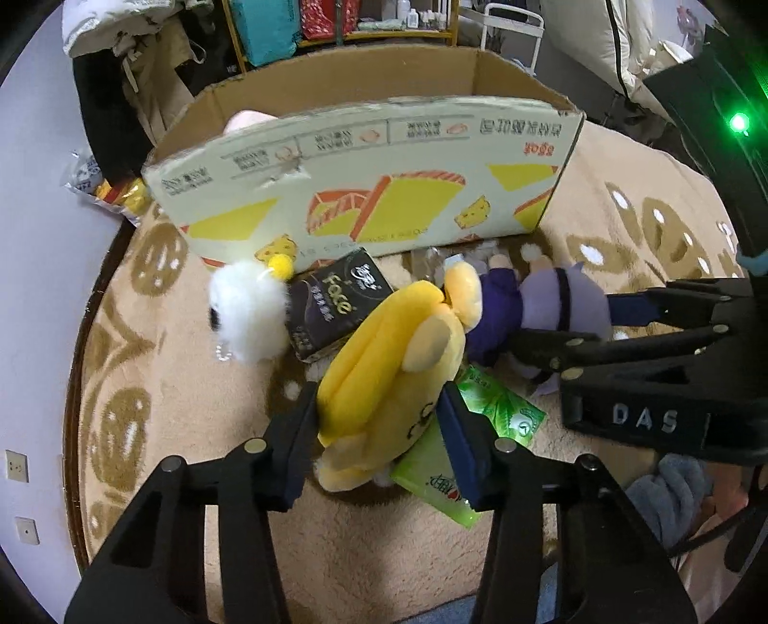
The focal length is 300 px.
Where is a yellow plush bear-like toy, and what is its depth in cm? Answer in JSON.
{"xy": [393, 369], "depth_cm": 10.1}
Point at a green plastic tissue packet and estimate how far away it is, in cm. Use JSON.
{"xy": [494, 402], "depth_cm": 13.9}
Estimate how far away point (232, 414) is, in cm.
16.4
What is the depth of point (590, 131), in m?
0.321
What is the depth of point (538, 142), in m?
0.129
